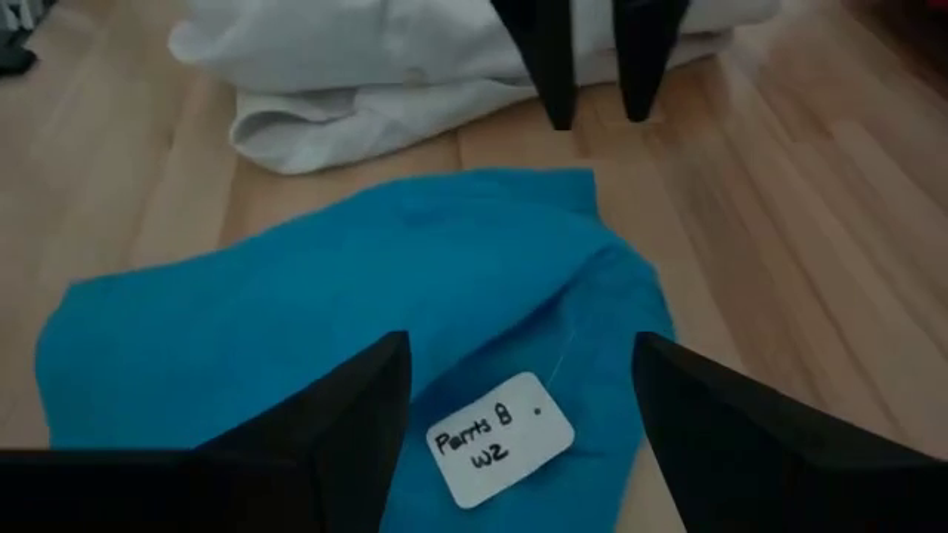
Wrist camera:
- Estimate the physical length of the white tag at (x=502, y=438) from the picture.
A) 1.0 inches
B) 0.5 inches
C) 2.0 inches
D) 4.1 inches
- C
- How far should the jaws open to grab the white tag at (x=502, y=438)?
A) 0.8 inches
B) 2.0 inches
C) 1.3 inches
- C
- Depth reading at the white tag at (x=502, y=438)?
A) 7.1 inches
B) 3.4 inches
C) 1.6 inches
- A
